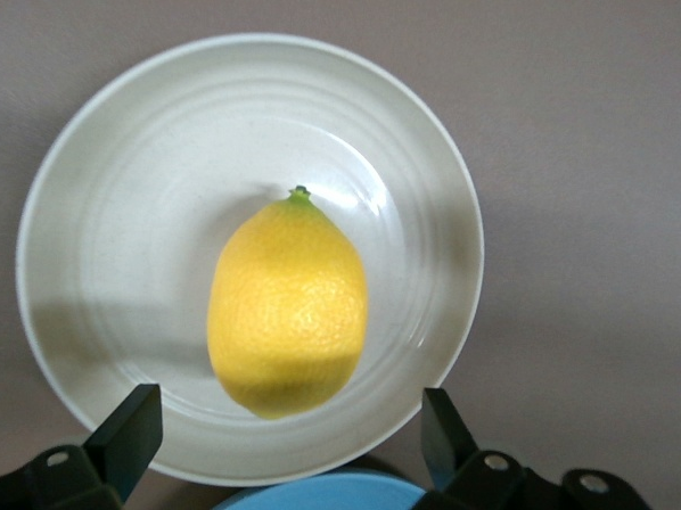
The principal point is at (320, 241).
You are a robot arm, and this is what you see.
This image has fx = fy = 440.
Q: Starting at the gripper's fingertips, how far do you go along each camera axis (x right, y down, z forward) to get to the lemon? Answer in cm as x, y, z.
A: (-0.1, -4.0, -0.9)
